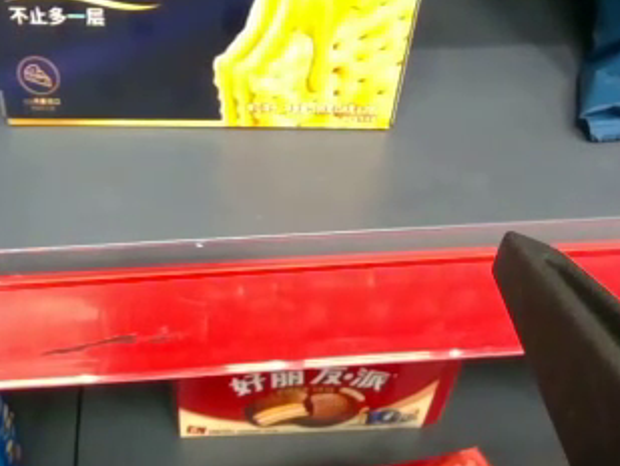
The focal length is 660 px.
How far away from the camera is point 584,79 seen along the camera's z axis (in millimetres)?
329

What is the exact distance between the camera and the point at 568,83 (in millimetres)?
354

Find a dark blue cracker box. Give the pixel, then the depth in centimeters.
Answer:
[205,11], 25.5 centimeters

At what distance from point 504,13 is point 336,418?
1.346ft

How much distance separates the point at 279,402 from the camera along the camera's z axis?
24.85 inches

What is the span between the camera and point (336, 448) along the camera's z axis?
2.157 feet

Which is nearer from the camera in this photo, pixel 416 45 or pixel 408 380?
pixel 416 45

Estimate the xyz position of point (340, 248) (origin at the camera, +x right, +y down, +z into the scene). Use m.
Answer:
(0.011, 0.006, 0.254)

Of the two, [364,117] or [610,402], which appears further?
[364,117]

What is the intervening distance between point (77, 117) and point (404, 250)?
148 millimetres

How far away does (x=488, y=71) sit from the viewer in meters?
0.36

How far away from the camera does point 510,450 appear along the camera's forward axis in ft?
2.26

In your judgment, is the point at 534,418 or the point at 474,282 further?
the point at 534,418

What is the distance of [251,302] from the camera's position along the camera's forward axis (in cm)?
23.8

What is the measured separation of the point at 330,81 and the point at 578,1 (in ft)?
0.74

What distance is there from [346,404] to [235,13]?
0.47 meters

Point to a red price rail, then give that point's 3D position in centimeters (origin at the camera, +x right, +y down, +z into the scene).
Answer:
[227, 312], at (-3.0, 2.9, 23.8)

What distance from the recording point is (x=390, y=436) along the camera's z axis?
676mm

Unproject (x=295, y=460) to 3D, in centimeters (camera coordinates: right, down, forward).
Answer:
(-1.4, 22.6, 64.2)
